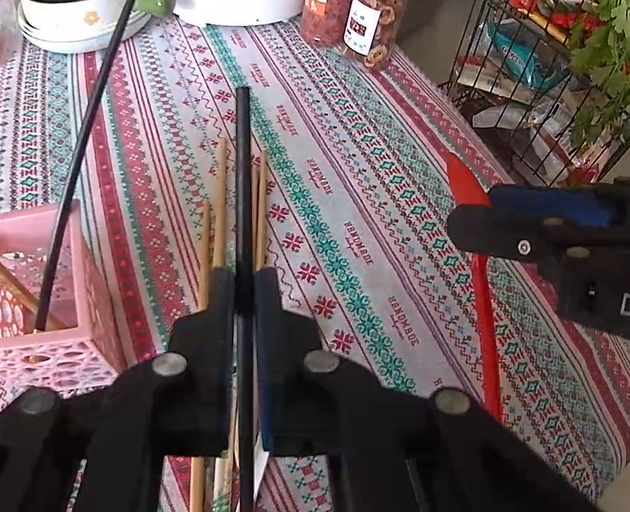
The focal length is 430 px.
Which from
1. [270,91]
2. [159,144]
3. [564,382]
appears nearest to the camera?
[564,382]

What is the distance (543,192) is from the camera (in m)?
0.17

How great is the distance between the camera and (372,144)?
390mm

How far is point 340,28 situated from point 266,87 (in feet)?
0.41

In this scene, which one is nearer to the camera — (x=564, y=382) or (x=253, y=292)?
(x=253, y=292)

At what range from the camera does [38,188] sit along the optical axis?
0.29 metres

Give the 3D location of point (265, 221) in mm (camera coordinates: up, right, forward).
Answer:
(26, -37, 319)

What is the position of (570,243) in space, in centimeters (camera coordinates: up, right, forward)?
(0.0, 8.0, 11.6)

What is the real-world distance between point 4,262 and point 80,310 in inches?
3.43

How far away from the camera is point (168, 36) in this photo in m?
0.42

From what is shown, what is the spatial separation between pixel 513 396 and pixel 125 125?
0.39 m

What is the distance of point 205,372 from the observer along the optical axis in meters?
0.08

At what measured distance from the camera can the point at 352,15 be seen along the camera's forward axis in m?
0.40

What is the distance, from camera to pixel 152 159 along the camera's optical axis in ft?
1.08

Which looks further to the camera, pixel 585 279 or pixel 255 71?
pixel 255 71

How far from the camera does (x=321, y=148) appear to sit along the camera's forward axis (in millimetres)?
376

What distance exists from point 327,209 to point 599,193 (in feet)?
0.73

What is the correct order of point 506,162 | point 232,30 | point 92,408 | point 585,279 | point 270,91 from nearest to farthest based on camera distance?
point 92,408 → point 585,279 → point 270,91 → point 232,30 → point 506,162

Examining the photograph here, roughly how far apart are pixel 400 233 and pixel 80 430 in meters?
0.30

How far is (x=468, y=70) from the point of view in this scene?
0.57 meters

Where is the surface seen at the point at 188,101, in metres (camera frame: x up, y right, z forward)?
(0.146, -0.119, 0.372)

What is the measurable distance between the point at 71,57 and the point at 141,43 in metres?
0.08

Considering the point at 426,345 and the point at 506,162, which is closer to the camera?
the point at 426,345
